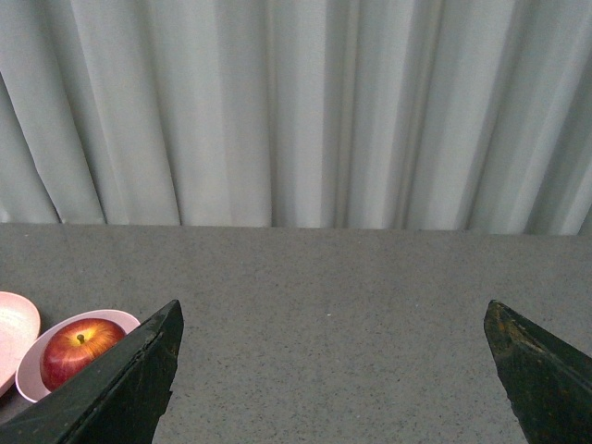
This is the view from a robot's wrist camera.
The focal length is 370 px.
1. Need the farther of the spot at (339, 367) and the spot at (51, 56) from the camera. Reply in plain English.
Depth comparison of the spot at (339, 367) and the spot at (51, 56): the farther is the spot at (51, 56).
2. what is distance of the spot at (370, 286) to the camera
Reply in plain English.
Measured from the camera, the spot at (370, 286) is 55.2 centimeters away.
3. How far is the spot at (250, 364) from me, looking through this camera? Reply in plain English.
The spot at (250, 364) sits 43.2 centimeters from the camera.
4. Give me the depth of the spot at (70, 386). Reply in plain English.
The picture puts the spot at (70, 386) at a depth of 6.7 centimeters.
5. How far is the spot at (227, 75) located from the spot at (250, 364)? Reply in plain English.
The segment joining the spot at (227, 75) and the spot at (250, 364) has a length of 41.8 centimeters.
